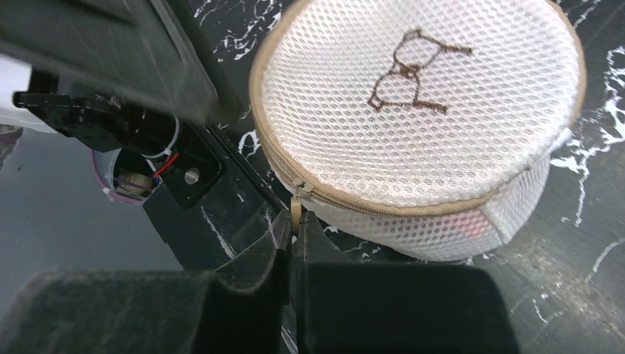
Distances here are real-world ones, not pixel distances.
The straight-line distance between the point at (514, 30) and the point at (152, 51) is 6.2 inches.
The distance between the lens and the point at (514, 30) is 5.9 inches.
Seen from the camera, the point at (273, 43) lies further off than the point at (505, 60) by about 1.3 inches.
